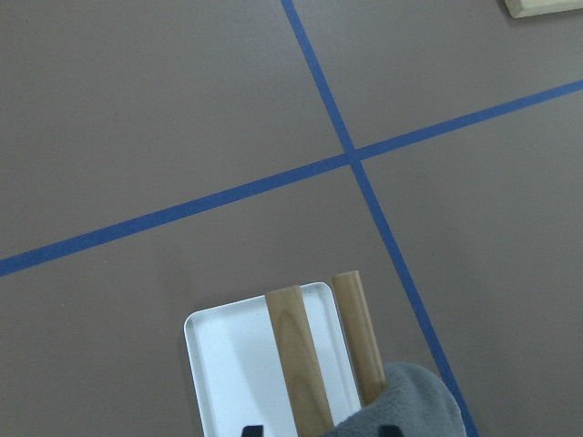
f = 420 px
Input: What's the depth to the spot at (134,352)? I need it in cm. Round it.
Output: 27 cm.
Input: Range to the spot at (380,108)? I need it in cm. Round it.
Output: 36 cm.
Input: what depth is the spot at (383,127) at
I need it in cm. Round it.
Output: 36 cm.
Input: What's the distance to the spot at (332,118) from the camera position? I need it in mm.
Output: 348 mm.
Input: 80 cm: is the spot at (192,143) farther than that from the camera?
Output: No.
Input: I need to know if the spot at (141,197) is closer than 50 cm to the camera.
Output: Yes.
